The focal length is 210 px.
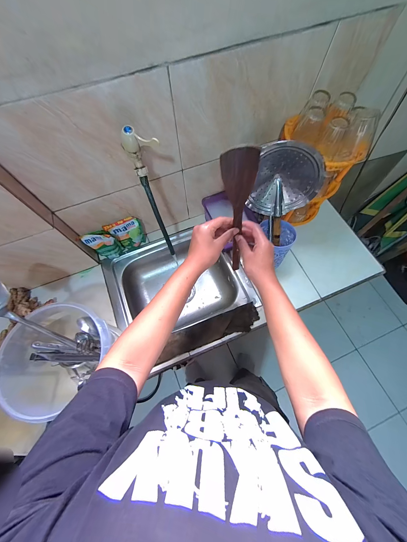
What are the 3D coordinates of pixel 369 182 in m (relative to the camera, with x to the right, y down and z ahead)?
(1.025, -0.547, 1.275)

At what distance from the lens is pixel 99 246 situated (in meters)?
0.728

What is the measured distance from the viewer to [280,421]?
32.8cm

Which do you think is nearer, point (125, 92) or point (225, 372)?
point (125, 92)

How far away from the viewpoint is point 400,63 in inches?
24.56

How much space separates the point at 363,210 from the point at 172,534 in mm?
1914

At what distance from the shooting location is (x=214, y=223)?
46.0cm

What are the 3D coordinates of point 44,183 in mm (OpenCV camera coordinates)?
(-400, -220, 516)

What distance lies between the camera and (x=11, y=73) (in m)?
0.338

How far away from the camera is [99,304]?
752 millimetres

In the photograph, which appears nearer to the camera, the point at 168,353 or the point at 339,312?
the point at 168,353

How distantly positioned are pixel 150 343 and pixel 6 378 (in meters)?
0.581

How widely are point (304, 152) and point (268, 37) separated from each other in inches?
9.41

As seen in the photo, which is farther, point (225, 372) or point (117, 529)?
point (225, 372)

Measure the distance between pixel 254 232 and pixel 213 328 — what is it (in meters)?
0.377

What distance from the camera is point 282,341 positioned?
1.318 feet

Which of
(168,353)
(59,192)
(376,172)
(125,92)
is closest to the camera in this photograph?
(125,92)

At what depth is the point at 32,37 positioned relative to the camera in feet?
1.046

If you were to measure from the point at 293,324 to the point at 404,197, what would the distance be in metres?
1.604

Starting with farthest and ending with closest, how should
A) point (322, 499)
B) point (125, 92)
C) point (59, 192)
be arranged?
1. point (59, 192)
2. point (125, 92)
3. point (322, 499)

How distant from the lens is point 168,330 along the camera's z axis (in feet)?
1.375

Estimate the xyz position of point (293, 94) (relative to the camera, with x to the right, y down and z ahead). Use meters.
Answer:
(0.246, -0.485, 0.564)

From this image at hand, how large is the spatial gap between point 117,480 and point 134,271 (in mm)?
702
